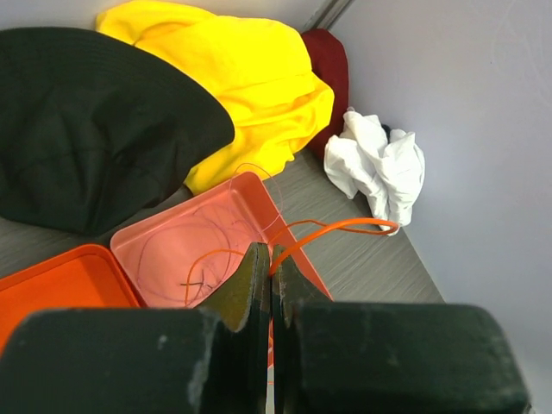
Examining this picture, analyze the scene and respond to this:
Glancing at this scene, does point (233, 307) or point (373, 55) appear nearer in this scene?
point (233, 307)

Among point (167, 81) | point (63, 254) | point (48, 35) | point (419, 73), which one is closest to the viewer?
point (63, 254)

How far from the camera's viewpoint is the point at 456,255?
60.0cm

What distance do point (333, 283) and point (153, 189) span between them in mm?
288

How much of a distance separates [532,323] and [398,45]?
0.502m

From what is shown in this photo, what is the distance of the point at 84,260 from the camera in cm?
35.0

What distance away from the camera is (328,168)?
51.1cm

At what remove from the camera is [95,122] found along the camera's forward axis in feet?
1.048

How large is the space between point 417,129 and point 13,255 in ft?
1.893

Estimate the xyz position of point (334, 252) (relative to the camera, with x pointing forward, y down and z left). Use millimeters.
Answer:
(514, 66, -87)

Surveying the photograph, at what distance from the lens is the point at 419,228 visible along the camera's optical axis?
0.615m

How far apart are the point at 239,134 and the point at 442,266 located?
17.14 inches

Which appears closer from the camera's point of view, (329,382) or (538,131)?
(329,382)

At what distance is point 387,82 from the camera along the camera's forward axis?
0.573 meters

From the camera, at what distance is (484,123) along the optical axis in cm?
48.9

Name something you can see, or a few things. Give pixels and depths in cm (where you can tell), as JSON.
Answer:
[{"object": "orange tray", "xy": [237, 203], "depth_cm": 45.2}, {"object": "single orange cable", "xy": [345, 223]}]

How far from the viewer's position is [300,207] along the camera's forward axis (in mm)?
509

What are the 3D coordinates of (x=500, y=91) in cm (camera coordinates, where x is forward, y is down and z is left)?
(45.9, -16.0, -30.7)
